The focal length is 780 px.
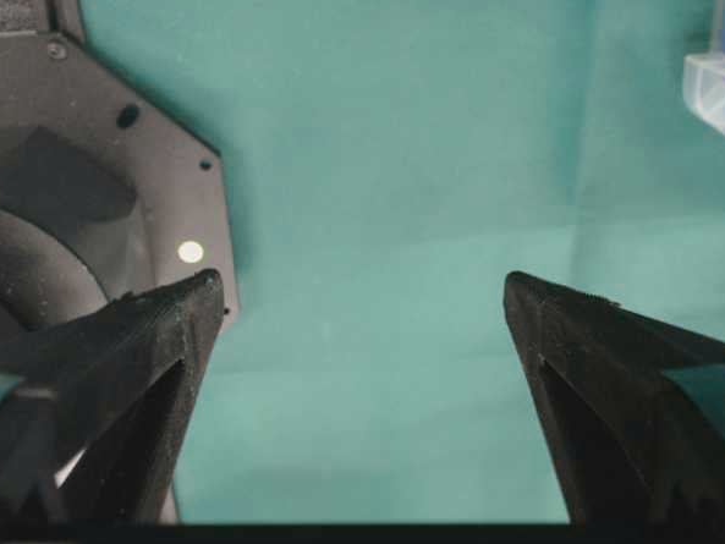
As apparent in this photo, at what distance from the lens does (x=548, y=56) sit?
372 mm

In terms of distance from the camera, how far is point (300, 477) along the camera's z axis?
484mm

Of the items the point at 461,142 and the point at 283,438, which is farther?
the point at 283,438

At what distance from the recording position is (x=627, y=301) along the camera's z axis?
1.455ft

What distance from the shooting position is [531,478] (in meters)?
0.50

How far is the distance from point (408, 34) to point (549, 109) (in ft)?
0.27

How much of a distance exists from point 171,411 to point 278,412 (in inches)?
12.87

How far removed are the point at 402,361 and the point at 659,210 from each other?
0.535 feet

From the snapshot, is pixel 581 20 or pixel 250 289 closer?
pixel 581 20

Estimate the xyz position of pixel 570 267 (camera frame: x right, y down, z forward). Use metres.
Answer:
(0.114, -0.003, 0.429)

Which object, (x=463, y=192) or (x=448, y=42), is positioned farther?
(x=463, y=192)

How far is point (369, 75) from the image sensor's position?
36.9 centimetres

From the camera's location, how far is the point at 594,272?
43.2 cm

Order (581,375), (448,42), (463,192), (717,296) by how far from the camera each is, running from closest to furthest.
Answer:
1. (581,375)
2. (448,42)
3. (463,192)
4. (717,296)

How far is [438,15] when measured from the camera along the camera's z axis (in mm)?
358

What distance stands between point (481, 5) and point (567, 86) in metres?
0.06

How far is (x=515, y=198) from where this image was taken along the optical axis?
0.41 meters

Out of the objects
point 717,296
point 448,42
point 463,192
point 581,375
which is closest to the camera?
point 581,375

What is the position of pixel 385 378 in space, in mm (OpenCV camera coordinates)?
(13, 62, 454)

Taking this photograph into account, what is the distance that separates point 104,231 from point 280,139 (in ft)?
0.31

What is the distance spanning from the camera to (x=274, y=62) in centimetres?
36.2

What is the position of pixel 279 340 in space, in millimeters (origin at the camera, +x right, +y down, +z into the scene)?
(-46, 38, 435)

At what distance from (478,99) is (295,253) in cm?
12.2
